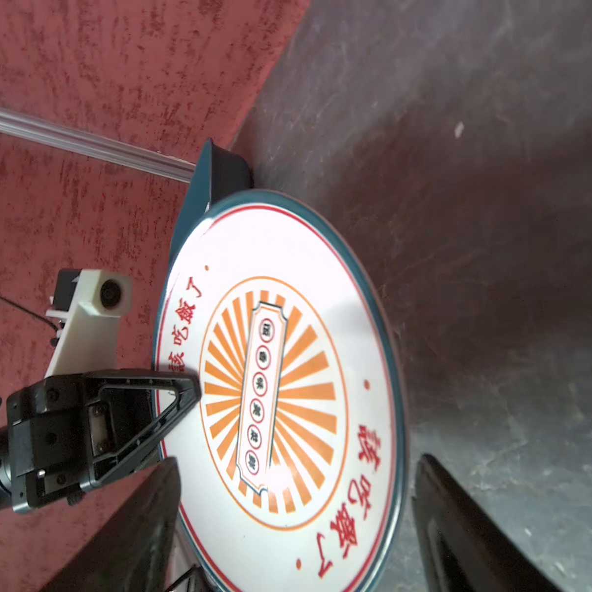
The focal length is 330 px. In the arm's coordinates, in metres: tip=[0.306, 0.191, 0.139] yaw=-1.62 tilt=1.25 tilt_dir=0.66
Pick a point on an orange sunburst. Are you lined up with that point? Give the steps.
Orange sunburst: pixel (286, 384)
Where the gripper would land if lowered vertically: (381, 468)
Error right in the picture: about -0.053 m
Error up in the picture: about 0.028 m
Picture right, in the arm's axes = (cos(yaw), sin(yaw)) = (cos(-1.62), sin(-1.62)) = (-0.049, -0.999)
Picture up, in the arm's axes = (-sin(yaw), cos(yaw)) = (0.999, -0.049)
Move = error right * picture right + error up * picture up = -0.053 * (-0.049, -0.999) + 0.028 * (0.999, -0.049) = (0.031, 0.052) m
New position = tip + move = (0.306, 0.191) + (0.031, 0.052) = (0.337, 0.243) m
Distance to move = sqrt(0.031^2 + 0.052^2) = 0.061 m
Lined up (within 0.02 m)? 0.061 >= 0.02, so no
